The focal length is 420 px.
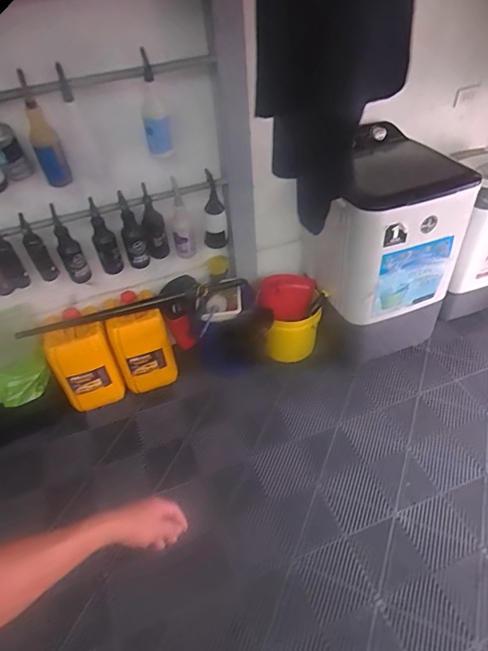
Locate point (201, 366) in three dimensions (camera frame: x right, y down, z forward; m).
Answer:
(-0.190, 0.184, 1.893)

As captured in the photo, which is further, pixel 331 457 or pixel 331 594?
pixel 331 457

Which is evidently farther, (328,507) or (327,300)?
(327,300)

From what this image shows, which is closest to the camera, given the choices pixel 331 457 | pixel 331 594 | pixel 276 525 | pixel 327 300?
pixel 331 594

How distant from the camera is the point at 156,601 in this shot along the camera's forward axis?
1.377m

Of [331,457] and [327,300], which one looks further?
[327,300]

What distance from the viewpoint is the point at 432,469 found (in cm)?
159.3

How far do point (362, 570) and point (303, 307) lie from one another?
1000 millimetres

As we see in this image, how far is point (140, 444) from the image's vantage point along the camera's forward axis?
1.799m

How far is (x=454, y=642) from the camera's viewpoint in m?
1.222

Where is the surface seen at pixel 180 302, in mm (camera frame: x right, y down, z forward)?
(-271, -99, 1794)

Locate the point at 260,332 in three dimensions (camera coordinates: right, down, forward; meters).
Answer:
(0.069, 0.029, 1.813)

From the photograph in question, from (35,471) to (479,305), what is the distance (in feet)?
7.288

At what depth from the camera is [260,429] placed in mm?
1777

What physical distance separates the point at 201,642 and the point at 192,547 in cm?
28.1

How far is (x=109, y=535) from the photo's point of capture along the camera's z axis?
58.4cm

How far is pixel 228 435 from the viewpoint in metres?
1.762

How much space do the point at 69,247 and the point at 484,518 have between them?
175.9cm

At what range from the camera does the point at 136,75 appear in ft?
4.478

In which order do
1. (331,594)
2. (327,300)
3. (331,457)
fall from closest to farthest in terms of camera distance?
(331,594)
(331,457)
(327,300)

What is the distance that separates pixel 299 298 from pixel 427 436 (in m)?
0.770

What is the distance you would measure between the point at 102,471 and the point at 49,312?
2.346 feet

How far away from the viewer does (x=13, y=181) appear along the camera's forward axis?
1400mm
